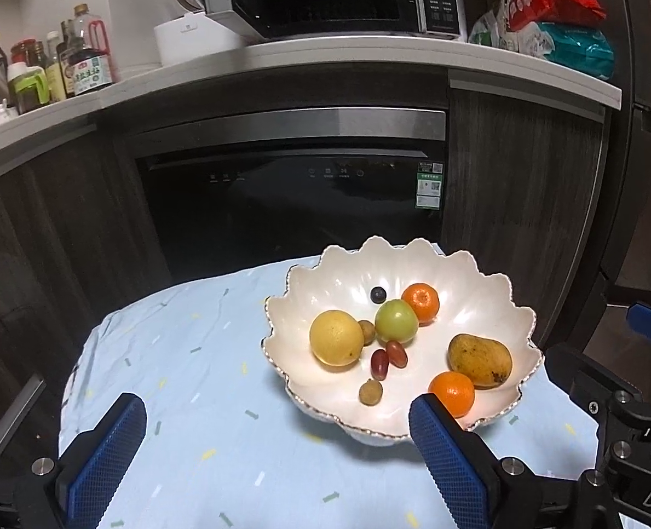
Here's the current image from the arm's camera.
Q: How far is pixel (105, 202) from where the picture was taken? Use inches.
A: Maybe 22.4 inches.
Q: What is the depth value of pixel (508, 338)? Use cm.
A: Around 32.2 centimeters.
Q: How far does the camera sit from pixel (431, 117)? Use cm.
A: Looks like 48.8 centimeters.
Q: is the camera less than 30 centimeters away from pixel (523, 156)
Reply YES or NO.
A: NO
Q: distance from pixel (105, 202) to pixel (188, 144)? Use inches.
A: My estimate is 8.3 inches.
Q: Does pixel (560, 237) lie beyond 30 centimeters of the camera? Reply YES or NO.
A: YES
